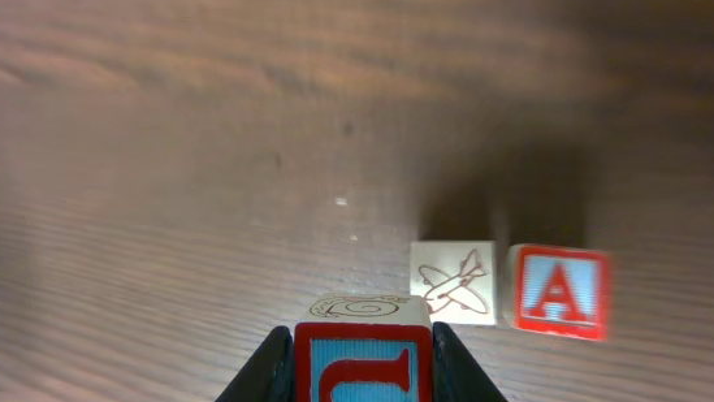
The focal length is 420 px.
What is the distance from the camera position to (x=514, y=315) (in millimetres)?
148

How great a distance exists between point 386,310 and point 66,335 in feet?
0.719

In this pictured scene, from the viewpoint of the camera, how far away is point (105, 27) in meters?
0.246

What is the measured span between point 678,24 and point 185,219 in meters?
0.240

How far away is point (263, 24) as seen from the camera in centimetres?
22.1

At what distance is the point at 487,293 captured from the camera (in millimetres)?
150

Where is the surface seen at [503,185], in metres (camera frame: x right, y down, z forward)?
(0.063, -0.007, 0.182)

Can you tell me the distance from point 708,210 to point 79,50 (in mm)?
327

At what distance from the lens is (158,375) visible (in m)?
0.212

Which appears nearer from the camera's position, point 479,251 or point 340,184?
point 479,251

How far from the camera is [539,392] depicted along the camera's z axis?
16.9 centimetres

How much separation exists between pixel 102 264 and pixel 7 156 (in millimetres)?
99

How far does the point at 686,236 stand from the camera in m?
0.164

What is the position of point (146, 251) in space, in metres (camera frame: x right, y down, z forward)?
(-0.112, 0.027, 0.222)

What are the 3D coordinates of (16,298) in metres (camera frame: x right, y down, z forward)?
(-0.197, 0.056, 0.239)

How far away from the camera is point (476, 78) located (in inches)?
7.51

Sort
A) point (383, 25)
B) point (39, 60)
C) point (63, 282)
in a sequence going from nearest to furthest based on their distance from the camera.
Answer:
point (383, 25) → point (63, 282) → point (39, 60)

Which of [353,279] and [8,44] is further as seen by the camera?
[8,44]

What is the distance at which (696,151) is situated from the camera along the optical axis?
166mm

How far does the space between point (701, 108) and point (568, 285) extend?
0.095 meters

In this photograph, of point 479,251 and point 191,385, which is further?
point 191,385

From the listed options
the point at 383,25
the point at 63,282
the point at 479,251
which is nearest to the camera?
the point at 479,251

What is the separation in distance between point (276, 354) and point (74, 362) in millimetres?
210
